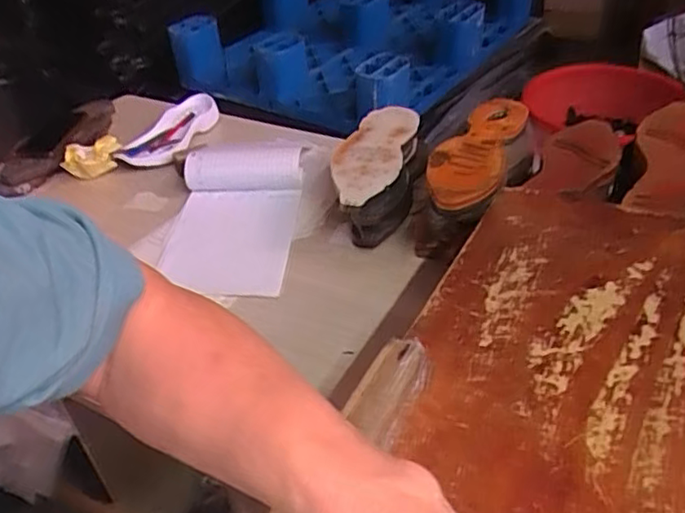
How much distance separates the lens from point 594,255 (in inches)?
23.42

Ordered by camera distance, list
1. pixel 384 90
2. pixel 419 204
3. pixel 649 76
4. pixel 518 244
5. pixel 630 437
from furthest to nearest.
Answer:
pixel 649 76 > pixel 384 90 > pixel 419 204 > pixel 518 244 > pixel 630 437

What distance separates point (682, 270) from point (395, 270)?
1.415 feet

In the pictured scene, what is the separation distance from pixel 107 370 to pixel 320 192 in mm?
722

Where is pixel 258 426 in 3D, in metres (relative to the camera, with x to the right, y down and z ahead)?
(-0.039, 0.079, 0.291)

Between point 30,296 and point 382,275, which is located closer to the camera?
point 30,296

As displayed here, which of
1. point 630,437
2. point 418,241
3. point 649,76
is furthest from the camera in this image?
point 649,76

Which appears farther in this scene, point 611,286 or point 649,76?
point 649,76

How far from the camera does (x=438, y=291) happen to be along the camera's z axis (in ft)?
1.891

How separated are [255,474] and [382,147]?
2.445ft

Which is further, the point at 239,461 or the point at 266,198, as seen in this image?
the point at 266,198

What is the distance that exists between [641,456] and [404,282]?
1.661ft

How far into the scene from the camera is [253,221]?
106.2cm

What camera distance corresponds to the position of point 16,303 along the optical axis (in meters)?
0.283

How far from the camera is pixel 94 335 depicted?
31.8 cm

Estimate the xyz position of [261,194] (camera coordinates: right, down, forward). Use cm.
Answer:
(-13.8, -10.6, 106.3)

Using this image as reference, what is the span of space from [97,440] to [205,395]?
3.528 feet

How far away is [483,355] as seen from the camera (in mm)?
510

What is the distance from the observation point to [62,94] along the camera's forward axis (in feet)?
5.370

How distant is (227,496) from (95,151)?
0.696m

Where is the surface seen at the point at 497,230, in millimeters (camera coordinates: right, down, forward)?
(158, -26, 634)

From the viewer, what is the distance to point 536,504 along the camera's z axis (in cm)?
40.7

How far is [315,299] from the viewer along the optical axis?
2.851 ft
